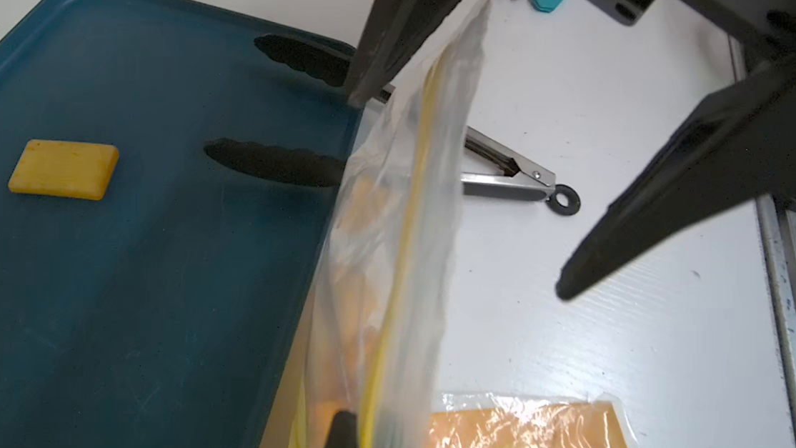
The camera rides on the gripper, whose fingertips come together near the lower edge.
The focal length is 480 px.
Does the blue tray at (128, 368) lie closer than 50 cm to the tips of the claw? Return a boolean.
true
